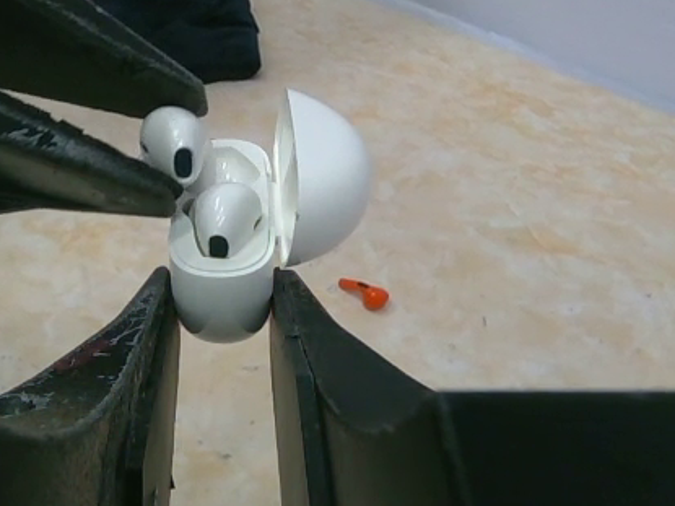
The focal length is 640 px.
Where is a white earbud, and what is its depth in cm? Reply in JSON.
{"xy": [228, 210], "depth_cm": 11.8}
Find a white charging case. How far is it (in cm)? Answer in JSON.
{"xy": [311, 186], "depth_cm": 11.1}
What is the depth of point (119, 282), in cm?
40.5
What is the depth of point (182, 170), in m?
0.118
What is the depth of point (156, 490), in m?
0.097
